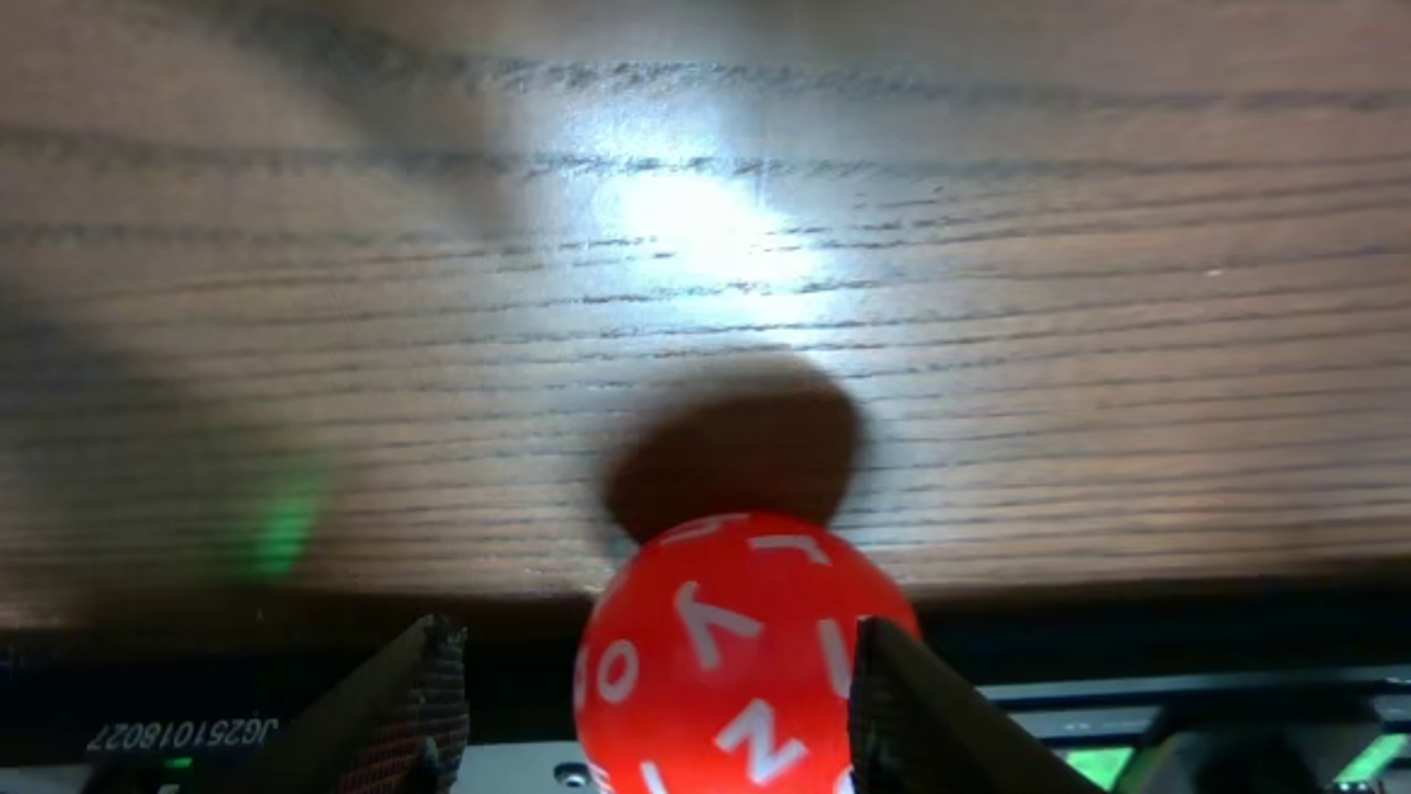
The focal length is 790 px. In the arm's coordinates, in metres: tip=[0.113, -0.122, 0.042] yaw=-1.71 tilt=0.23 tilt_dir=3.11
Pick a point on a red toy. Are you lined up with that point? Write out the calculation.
Red toy: at (717, 645)
Where the gripper would land: (634, 373)
Gap right in the picture ≈ 0.012 m
Gap up in the picture ≈ -0.021 m
Picture right, in the arm's axes = (cos(yaw), sin(yaw)) = (cos(-1.71), sin(-1.71)) = (-0.139, -0.990)
Picture up, in the arm's axes = (-sin(yaw), cos(yaw)) = (0.990, -0.139)
Move = gap right × picture right + gap up × picture up = 0.012 × (-0.139, -0.990) + (-0.021) × (0.990, -0.139) = (-0.022, -0.009) m
Goal = tip + move = (0.113, -0.122) + (-0.022, -0.009) = (0.091, -0.131) m
Length of the move = √((-0.022)² + (-0.009)²) = 0.024 m
Lined up (within 0.02 m)? 0.024 ≥ 0.02, so no
